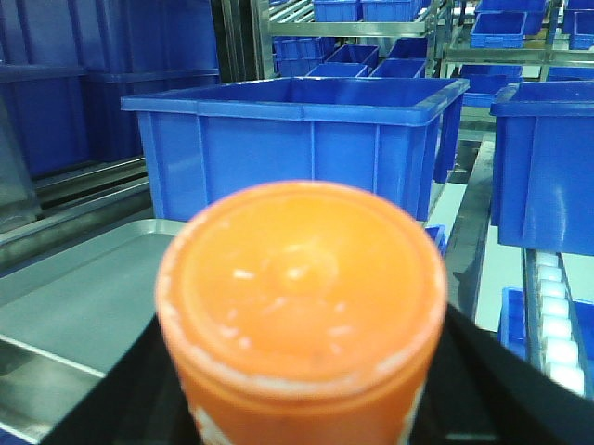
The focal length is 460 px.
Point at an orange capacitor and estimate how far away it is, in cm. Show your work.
Pixel: (302, 287)
Endpoints: (157, 312), (445, 312)
Apparent size = 445 - 157 = 288 px
True size ≈ 4.7 cm
Depth = focal length × true size / apparent size = 460 × 4.7 / 288 = 7.5 cm
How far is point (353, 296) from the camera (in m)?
0.075
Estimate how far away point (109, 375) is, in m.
0.082
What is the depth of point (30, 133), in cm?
75.5
